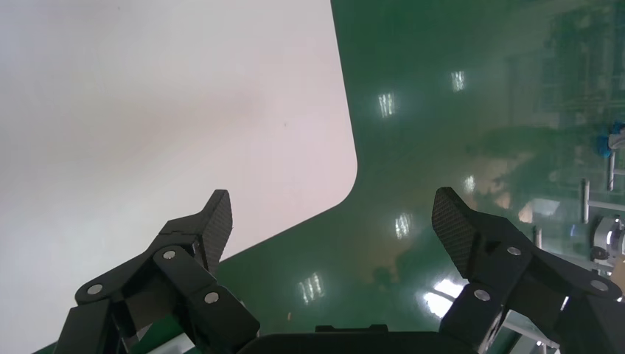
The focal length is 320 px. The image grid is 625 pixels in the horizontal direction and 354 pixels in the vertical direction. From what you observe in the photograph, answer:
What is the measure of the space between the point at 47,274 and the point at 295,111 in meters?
0.276

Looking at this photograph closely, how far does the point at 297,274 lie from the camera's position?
1.369ft

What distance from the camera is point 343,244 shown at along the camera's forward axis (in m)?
0.468

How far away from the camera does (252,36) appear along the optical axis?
33.6cm

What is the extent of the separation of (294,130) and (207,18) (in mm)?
147

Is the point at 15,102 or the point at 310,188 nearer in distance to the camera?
the point at 15,102

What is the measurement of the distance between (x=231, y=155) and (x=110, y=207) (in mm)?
119

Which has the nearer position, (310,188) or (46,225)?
(46,225)

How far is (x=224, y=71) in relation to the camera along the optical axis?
322mm

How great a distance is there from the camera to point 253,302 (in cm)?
37.9

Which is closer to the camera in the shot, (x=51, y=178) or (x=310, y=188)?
(x=51, y=178)

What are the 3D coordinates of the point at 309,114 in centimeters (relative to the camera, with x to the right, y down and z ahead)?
(-0.6, -8.1, 39.7)

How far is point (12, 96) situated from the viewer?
0.733 ft

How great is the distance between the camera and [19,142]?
228 millimetres

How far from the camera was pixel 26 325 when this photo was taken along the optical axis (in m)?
0.242

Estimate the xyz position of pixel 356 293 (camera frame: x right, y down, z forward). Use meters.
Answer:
(0.065, 0.176, 0.499)

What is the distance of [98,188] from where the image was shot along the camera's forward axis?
262 mm

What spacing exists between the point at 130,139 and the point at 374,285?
41.4cm

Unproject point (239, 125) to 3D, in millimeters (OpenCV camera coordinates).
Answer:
(-79, -58, 340)

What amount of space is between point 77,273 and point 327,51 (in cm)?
34.8
